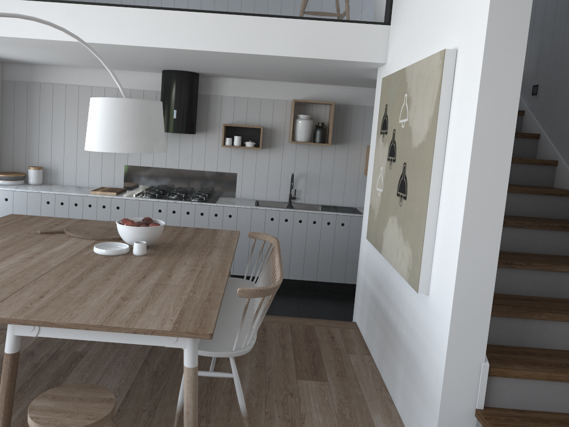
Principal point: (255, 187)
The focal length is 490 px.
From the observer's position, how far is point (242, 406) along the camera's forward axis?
8.17ft

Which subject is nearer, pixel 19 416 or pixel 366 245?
pixel 19 416

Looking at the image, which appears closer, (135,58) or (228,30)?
(228,30)

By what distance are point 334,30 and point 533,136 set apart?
5.64 ft

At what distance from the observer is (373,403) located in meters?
2.92

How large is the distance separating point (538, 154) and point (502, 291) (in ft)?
4.89

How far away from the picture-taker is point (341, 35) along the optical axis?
149 inches

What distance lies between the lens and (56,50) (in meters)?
4.45

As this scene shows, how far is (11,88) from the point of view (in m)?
5.78

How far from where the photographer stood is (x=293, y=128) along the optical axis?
18.3 feet

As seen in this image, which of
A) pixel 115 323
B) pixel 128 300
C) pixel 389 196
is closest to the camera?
pixel 115 323

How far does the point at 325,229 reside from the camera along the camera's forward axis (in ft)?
17.4

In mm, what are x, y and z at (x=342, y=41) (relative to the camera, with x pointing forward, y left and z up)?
(3794, -664, 1121)

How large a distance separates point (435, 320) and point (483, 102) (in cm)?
106

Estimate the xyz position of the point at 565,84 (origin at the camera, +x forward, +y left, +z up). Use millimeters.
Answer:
(3489, -2199, 727)

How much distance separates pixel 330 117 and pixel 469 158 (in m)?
3.54

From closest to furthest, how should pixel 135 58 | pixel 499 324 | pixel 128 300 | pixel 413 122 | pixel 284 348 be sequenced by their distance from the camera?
pixel 128 300, pixel 499 324, pixel 413 122, pixel 284 348, pixel 135 58

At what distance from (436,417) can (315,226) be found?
310 cm

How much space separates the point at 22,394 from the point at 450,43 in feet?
9.77

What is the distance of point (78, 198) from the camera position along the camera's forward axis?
5327mm

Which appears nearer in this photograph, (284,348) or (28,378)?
(28,378)

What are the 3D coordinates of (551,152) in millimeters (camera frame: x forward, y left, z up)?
(3569, -2146, 255)

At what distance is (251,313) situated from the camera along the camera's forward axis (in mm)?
2989
